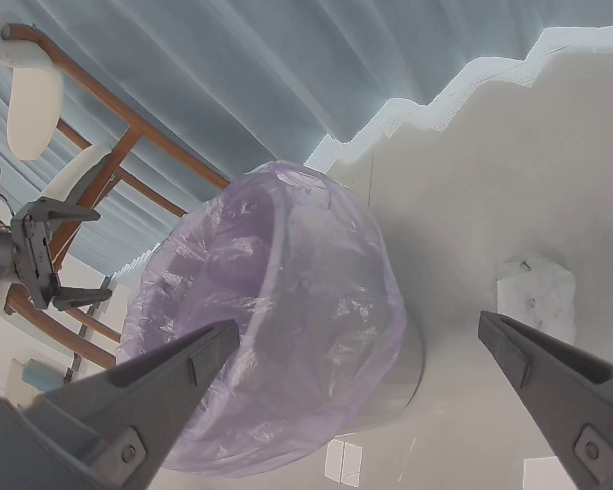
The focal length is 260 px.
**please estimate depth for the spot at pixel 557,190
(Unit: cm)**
About 22.2 cm.

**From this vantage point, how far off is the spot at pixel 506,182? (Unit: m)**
I'd say 0.281 m.

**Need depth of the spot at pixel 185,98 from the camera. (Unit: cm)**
About 61.4 cm.

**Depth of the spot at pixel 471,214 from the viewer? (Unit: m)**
0.307 m.

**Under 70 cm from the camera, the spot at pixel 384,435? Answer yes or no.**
Yes

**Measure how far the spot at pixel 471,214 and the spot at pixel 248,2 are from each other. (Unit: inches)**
They're about 20.8 in apart.

